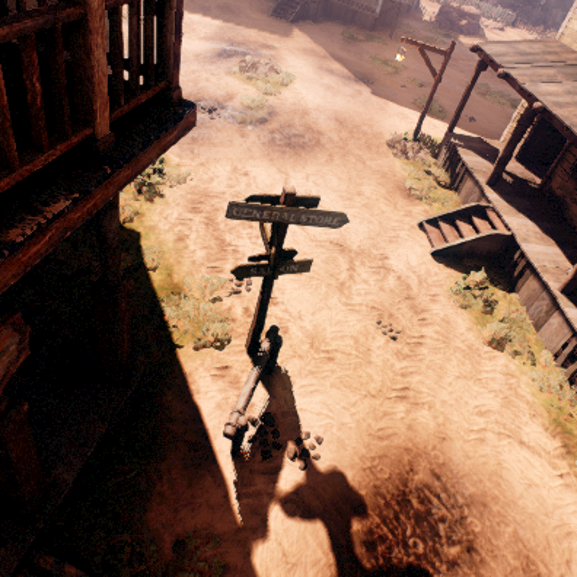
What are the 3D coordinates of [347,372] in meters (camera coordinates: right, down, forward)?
(1.04, 1.43, 8.39)

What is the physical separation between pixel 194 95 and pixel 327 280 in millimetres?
8851

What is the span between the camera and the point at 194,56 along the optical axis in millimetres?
16982

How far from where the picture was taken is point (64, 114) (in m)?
2.60

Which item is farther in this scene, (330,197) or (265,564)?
(330,197)

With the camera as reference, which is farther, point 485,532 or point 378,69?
point 378,69

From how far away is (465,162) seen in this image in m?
13.1

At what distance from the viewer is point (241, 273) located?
21.8 feet

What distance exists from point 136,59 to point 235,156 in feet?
32.3

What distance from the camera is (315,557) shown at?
6295 millimetres

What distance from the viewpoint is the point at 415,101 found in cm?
1860

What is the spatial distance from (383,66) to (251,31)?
6431 mm

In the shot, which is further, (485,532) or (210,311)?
(210,311)

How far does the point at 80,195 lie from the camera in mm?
2734

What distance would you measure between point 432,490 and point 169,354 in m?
4.53

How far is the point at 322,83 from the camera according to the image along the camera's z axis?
17.9 m

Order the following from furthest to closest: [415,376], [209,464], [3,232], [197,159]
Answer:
[197,159] > [415,376] > [209,464] > [3,232]

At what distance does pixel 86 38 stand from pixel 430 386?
773cm

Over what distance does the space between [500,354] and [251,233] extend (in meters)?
5.77

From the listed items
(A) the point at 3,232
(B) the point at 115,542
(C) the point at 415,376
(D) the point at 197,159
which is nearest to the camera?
(A) the point at 3,232

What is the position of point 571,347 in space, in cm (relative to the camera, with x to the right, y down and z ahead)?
(548, 109, 912)

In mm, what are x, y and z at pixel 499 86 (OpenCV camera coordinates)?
(10604, -10213, 22443)

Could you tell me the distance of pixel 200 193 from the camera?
1117 centimetres
